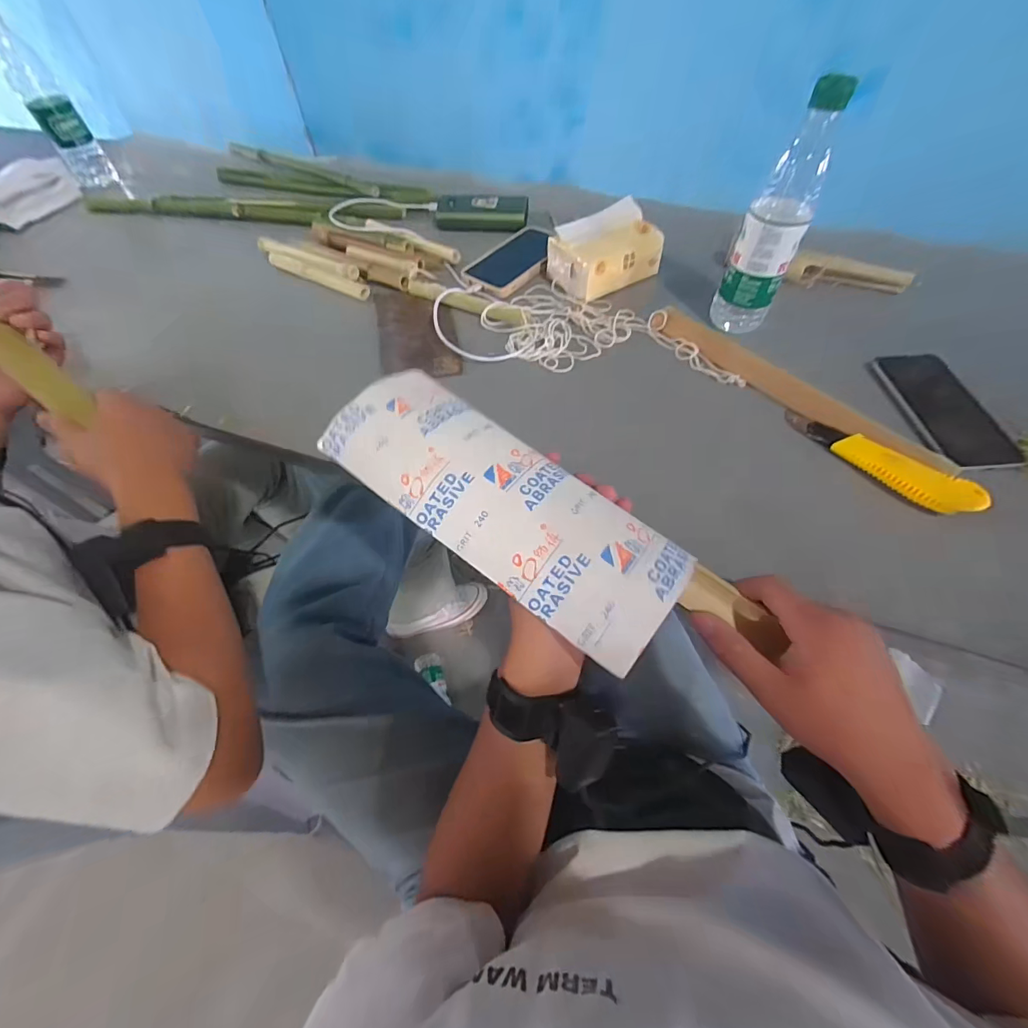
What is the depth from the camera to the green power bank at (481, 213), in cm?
70.1
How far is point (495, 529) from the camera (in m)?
0.31
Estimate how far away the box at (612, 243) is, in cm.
59.0
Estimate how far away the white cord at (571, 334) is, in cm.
55.0
